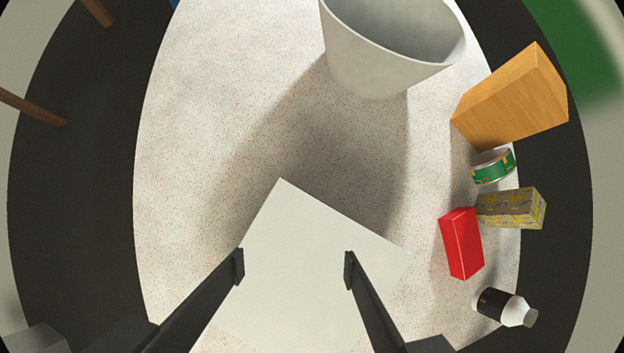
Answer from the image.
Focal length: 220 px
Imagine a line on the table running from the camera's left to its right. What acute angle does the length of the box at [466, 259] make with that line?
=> approx. 70°
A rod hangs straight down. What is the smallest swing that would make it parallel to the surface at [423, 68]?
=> approx. 9°
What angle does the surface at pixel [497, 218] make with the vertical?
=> approx. 0°
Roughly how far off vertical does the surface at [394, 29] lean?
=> approx. 13°
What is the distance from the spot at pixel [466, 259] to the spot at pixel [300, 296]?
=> approx. 252 millimetres
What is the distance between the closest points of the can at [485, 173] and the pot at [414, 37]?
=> approx. 155 millimetres
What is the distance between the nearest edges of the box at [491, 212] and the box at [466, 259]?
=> approx. 25 millimetres
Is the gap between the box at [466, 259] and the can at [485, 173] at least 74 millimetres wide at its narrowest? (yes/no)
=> no
